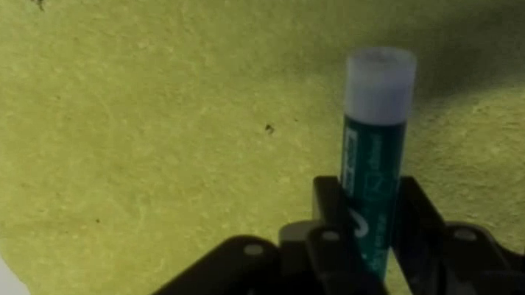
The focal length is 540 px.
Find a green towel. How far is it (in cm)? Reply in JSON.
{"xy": [130, 9], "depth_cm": 21.8}
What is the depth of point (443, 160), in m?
0.211
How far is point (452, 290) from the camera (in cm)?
11.7
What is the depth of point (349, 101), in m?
0.154
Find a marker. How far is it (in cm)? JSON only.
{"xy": [379, 66], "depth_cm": 14.7}
